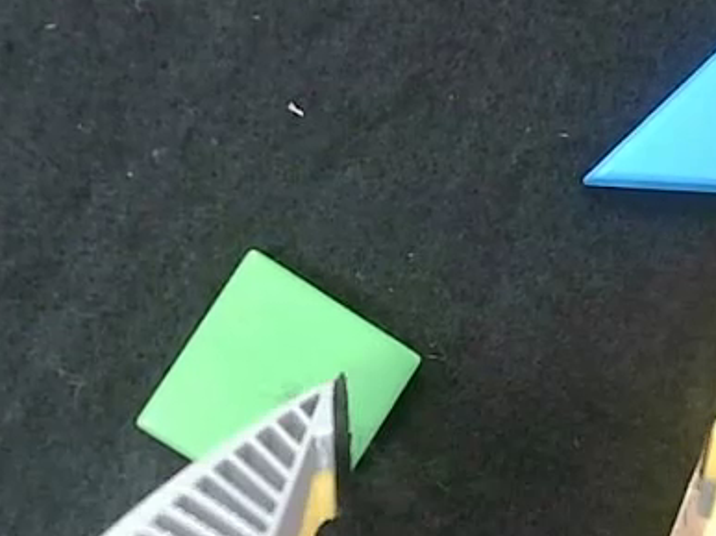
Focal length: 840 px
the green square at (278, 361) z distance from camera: 0.144 meters.
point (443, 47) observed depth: 0.160 meters.
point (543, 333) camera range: 0.157 meters.
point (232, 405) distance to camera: 0.142 meters.
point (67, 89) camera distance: 0.153 meters.
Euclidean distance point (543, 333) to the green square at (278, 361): 0.050 meters.
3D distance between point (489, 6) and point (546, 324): 0.062 meters.
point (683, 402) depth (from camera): 0.158 meters.
